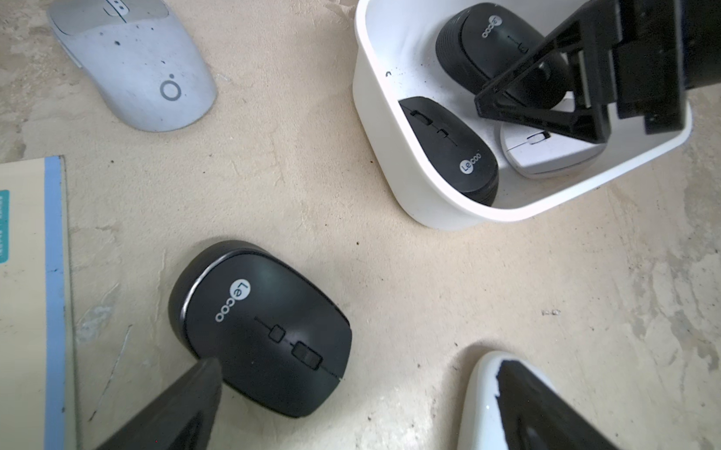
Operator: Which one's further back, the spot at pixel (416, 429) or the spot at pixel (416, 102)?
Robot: the spot at pixel (416, 102)
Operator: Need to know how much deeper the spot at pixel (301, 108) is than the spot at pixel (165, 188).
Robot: 0.036m
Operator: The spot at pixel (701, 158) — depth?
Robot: 0.299m
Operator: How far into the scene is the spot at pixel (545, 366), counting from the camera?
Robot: 0.197m
